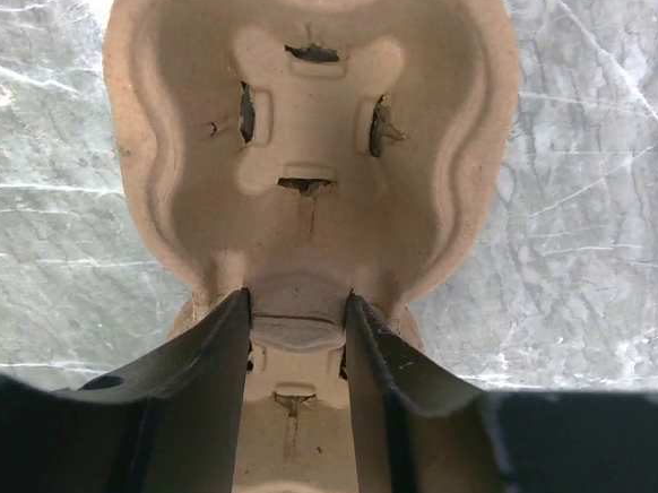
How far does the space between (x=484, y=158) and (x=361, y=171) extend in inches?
1.93

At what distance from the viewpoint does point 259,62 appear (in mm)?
141

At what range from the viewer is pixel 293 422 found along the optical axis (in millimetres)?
199

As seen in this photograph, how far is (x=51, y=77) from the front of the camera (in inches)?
6.80

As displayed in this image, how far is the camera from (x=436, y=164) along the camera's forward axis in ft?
0.405

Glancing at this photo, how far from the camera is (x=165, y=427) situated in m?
0.063

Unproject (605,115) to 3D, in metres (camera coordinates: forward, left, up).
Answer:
(0.194, -0.120, 0.057)

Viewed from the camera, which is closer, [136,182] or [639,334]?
[136,182]

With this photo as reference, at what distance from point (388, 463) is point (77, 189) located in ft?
0.616

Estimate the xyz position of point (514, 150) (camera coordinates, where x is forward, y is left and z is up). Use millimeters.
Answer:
(198, -82, 42)

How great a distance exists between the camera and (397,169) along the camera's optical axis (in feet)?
0.470

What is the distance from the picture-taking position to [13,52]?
16.8 centimetres

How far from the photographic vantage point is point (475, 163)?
0.119m

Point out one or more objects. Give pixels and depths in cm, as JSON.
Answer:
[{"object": "pulp carrier", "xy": [309, 147], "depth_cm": 15.6}]

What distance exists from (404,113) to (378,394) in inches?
3.63

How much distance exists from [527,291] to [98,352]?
230mm

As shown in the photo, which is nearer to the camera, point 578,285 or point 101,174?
point 101,174

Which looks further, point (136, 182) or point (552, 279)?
point (552, 279)
